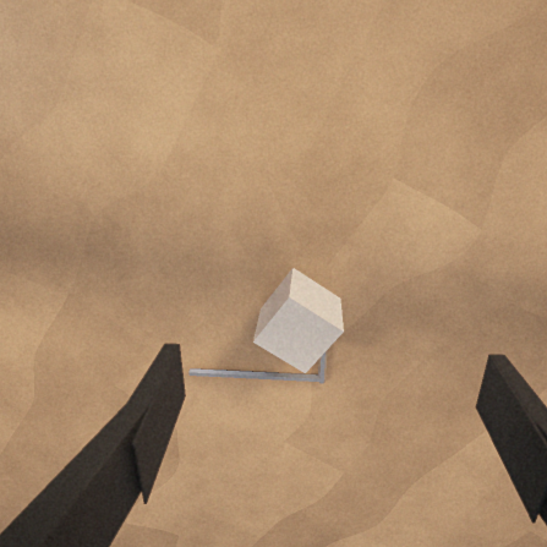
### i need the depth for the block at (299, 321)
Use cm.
Around 21.3 cm.

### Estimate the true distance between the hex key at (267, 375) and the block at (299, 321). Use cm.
Around 6.9 cm.

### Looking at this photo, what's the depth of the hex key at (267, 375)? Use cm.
Around 26.8 cm.

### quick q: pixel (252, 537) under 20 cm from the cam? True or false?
False.

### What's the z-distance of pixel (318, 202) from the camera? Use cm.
Around 21.9 cm.

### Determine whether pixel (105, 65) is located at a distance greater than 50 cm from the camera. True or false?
False.

